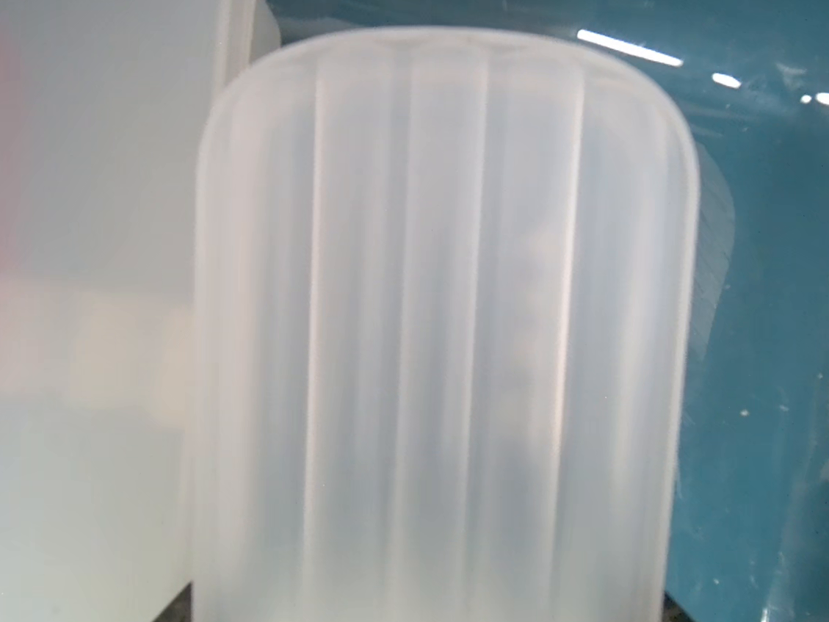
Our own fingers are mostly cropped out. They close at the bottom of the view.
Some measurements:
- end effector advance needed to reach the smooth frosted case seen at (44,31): 4 cm
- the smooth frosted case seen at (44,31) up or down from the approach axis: Up
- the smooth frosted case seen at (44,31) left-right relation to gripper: Left
